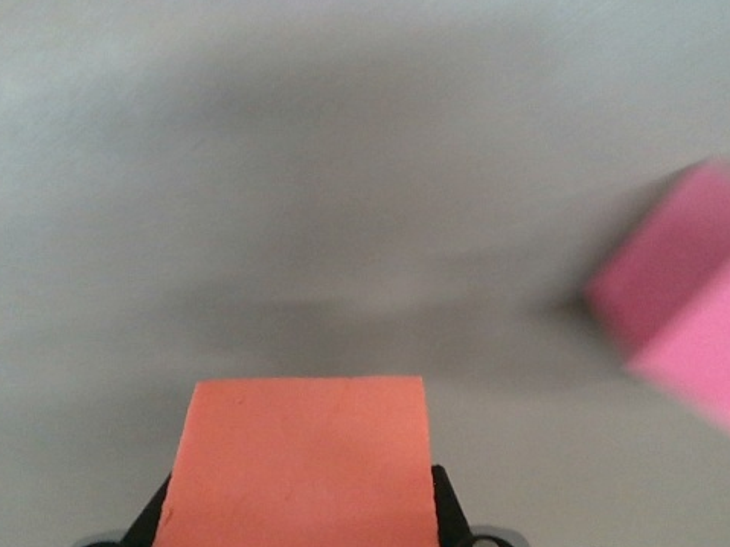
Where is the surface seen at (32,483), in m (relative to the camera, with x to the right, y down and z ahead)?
(-0.185, 0.117, 0.320)

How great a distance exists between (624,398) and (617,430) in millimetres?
17

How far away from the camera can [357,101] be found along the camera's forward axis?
0.716 feet

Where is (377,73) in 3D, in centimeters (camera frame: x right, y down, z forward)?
(0.4, -7.2, 21.4)

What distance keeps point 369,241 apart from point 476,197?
4.6cm

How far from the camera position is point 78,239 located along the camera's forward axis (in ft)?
0.84

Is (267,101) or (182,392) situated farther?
(182,392)

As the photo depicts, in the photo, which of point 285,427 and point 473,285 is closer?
point 285,427

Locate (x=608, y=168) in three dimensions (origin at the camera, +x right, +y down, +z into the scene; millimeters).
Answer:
(89, -39, 218)

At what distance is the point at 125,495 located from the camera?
315mm

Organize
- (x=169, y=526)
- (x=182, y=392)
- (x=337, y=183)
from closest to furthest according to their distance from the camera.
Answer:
(x=169, y=526), (x=337, y=183), (x=182, y=392)

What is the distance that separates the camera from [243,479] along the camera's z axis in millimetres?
138

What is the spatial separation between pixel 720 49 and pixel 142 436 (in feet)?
0.97

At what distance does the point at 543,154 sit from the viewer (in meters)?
0.22

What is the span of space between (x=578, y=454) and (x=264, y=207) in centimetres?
17.8

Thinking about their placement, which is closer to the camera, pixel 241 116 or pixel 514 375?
pixel 241 116

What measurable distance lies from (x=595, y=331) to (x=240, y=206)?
0.15 metres

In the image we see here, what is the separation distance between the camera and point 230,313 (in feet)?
0.86

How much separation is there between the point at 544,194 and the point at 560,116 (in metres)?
0.03

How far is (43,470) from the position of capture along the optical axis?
31.5 centimetres

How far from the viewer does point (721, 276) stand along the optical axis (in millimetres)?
167

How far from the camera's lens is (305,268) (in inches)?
9.77

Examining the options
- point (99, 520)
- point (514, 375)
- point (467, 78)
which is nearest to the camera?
point (467, 78)
